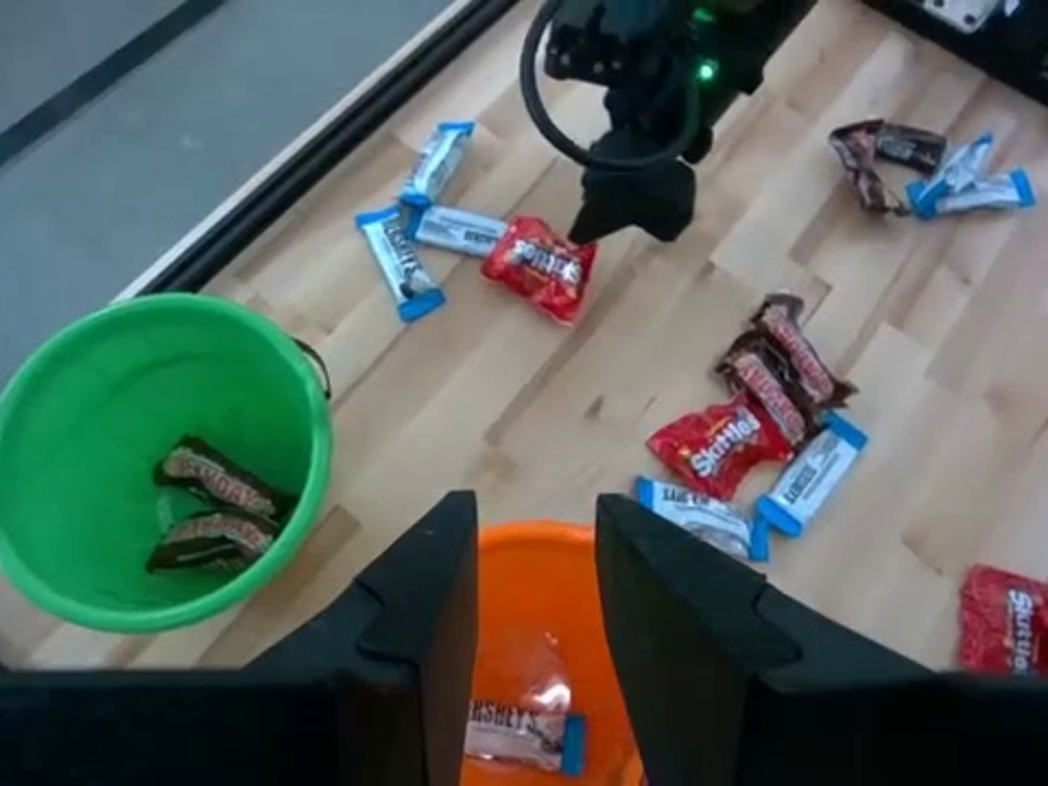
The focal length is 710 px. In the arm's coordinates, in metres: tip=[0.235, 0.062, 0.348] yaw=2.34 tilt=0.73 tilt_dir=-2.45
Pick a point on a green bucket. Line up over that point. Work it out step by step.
Green bucket: at (145, 472)
Spot straight below the gripper: (457, 645)
Gap right in the image: about -0.198 m
Gap up in the image: about 0.101 m
Image right, in the arm's axes = (cos(yaw), sin(yaw)) = (cos(2.34), sin(2.34)) = (-0.696, 0.718)
Image up, in the arm's axes = (-sin(yaw), cos(yaw)) = (-0.718, -0.696)
Move = gap right * image right + gap up * image up = -0.198 * (-0.696, 0.718) + 0.101 * (-0.718, -0.696) = (0.065, -0.212) m
Target = tip + move = (0.235, 0.062) + (0.065, -0.212) = (0.300, -0.150) m
Length of the move = sqrt(0.065^2 + (-0.212)^2) = 0.222 m
Already lined up (within 0.02 m)? 0.222 >= 0.02, so no
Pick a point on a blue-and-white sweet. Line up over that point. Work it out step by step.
Blue-and-white sweet: at (522, 732)
Spot straight below the gripper: (457, 645)
Gap right in the image: about 0.038 m
Gap up in the image: about -0.049 m
Image right, in the arm's axes = (cos(yaw), sin(yaw)) = (cos(2.34), sin(2.34)) = (-0.696, 0.718)
Image up, in the arm's axes = (-sin(yaw), cos(yaw)) = (-0.718, -0.696)
Move = gap right * image right + gap up * image up = 0.038 * (-0.696, 0.718) + (-0.049) * (-0.718, -0.696) = (0.009, 0.061) m
Target = tip + move = (0.235, 0.062) + (0.009, 0.061) = (0.244, 0.123) m
Length of the move = sqrt(0.009^2 + 0.061^2) = 0.062 m
Already lined up (within 0.02 m)? 0.062 >= 0.02, so no
